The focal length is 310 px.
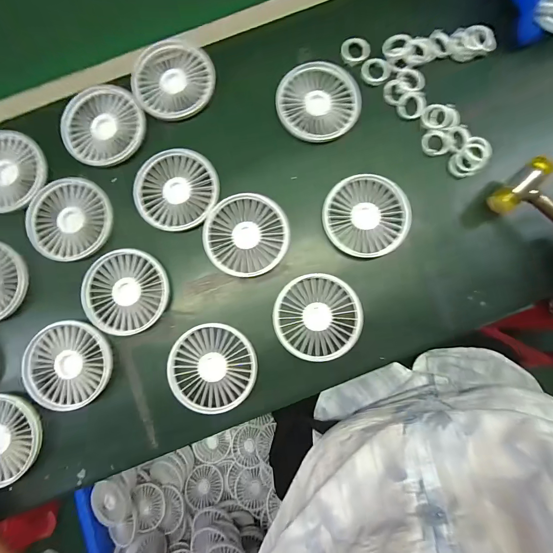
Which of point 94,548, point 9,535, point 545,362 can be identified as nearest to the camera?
point 94,548

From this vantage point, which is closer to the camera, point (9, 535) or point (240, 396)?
point (240, 396)

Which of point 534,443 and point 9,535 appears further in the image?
point 9,535

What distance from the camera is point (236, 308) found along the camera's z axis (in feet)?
1.11

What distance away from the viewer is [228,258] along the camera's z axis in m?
0.34

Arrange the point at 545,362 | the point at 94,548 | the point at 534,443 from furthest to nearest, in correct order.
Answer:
the point at 545,362 > the point at 94,548 > the point at 534,443

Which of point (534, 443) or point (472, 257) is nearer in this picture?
point (534, 443)

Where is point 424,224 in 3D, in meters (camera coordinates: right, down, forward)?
(0.164, -0.058, 0.343)

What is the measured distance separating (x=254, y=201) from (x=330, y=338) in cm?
16.9

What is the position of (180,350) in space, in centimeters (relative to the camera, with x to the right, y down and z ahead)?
(-10.2, 7.8, 32.8)

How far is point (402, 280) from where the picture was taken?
0.34 meters

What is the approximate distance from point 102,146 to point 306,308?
0.29m

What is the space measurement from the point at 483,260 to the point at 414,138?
0.15m

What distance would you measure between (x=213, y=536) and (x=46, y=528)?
0.67 metres

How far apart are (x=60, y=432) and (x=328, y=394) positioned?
0.31 m

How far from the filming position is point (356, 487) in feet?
0.75

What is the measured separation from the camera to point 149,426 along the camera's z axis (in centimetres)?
32.8

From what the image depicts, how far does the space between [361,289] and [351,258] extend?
3.6 cm

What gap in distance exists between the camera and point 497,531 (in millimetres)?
167

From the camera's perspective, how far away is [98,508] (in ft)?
2.10

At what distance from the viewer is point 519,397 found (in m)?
0.25

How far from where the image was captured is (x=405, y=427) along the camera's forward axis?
23.6 centimetres

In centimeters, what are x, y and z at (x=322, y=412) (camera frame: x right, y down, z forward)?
(5.9, 17.4, 39.7)
